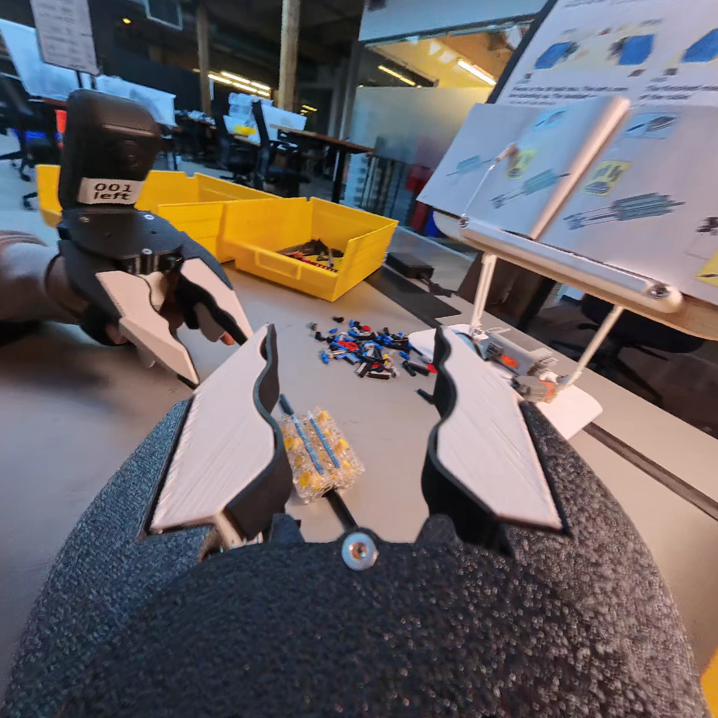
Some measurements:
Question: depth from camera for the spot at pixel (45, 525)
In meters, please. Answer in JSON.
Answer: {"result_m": 0.167}

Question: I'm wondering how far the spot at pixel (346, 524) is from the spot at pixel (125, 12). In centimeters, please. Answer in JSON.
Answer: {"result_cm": 833.8}

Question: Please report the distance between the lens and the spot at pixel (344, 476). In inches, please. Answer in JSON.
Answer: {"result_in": 8.4}

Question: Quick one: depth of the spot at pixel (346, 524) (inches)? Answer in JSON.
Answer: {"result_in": 7.9}

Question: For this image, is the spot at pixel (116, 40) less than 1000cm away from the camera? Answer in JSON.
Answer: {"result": true}

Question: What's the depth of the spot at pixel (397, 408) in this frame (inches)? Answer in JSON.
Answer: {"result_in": 12.1}

